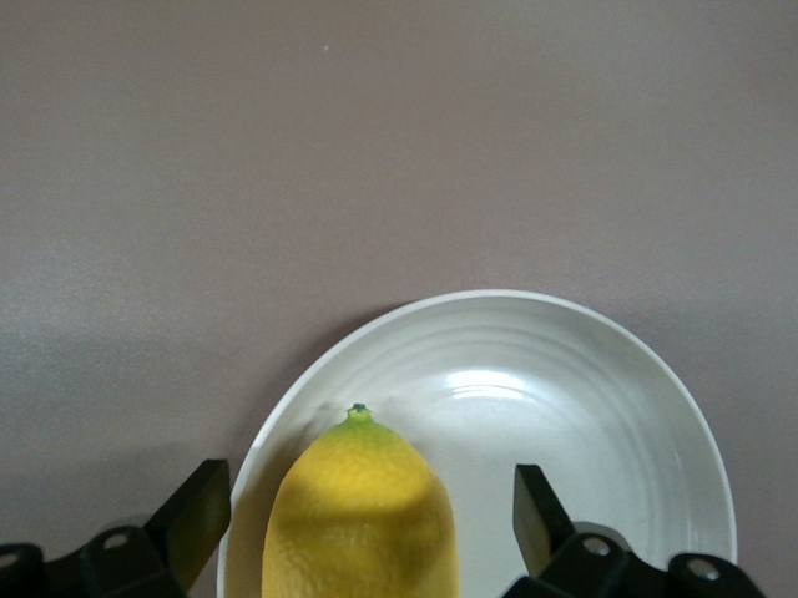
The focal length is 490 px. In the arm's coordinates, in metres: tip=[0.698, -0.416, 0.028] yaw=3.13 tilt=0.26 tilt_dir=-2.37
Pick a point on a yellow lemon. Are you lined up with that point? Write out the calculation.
Yellow lemon: at (362, 522)
Going straight down, the gripper lands at: (372, 487)
Offset right in the picture ≈ -0.006 m
Offset up in the picture ≈ -0.002 m
Picture right, in the arm's axes = (cos(yaw), sin(yaw)) = (cos(3.13), sin(3.13)) = (-1.000, 0.012)
Picture up, in the arm's axes = (-sin(yaw), cos(yaw)) = (-0.012, -1.000)
Move = offset right · picture right + offset up · picture up = -0.006 · (-1.000, 0.012) + (-0.002) · (-0.012, -1.000) = (0.006, 0.002) m
Goal = tip + move = (0.698, -0.416) + (0.006, 0.002) = (0.704, -0.414) m
Length of the move = √(0.006² + 0.002²) = 0.006 m
Lined up (within 0.02 m)? 0.006 < 0.02, so yes
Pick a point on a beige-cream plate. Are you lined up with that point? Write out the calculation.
Beige-cream plate: at (575, 399)
Going straight down, the gripper lands at: (372, 487)
Offset right in the picture ≈ 0.087 m
Offset up in the picture ≈ 0.024 m
Picture right, in the arm's axes = (cos(yaw), sin(yaw)) = (cos(3.13), sin(3.13)) = (-1.000, 0.012)
Picture up, in the arm's axes = (-sin(yaw), cos(yaw)) = (-0.012, -1.000)
Move = offset right · picture right + offset up · picture up = 0.087 · (-1.000, 0.012) + 0.024 · (-0.012, -1.000) = (-0.087, -0.023) m
Goal = tip + move = (0.698, -0.416) + (-0.087, -0.023) = (0.611, -0.439) m
Length of the move = √((-0.087)² + (-0.023)²) = 0.090 m
Lined up (within 0.02 m)? 0.090 ≥ 0.02, so no
